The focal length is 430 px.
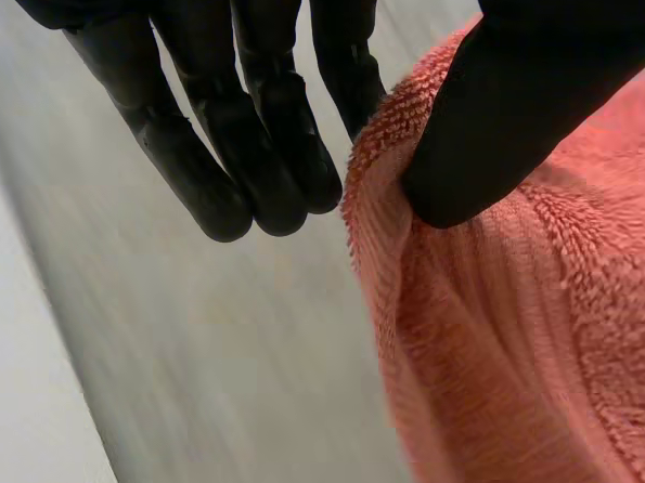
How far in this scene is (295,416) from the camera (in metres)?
0.497

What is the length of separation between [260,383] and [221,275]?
138mm

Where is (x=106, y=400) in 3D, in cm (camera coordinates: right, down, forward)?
(-25.5, 18.8, 50.2)

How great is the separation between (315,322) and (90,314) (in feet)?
0.900

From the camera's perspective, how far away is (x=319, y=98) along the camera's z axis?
0.531 metres

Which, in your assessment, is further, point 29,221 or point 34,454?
point 29,221

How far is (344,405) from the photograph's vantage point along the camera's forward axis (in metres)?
0.497

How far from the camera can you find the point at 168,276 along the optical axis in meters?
0.522

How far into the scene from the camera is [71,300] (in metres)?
0.520

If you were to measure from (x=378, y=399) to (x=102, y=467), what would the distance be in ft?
1.040

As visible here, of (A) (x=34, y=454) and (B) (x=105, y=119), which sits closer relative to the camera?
(A) (x=34, y=454)

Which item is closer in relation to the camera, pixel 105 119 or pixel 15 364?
pixel 15 364

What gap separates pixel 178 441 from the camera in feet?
1.624

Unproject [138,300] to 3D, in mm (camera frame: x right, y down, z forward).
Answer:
(-224, 72, 519)

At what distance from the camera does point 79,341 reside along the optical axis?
0.513 meters

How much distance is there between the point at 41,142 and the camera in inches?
21.43

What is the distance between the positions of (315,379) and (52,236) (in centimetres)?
37.1

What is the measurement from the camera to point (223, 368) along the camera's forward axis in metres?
0.506

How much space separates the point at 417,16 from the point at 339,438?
0.532 m

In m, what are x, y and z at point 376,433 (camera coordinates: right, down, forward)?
(0.063, 0.224, 0.492)

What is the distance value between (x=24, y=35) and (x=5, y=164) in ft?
0.574
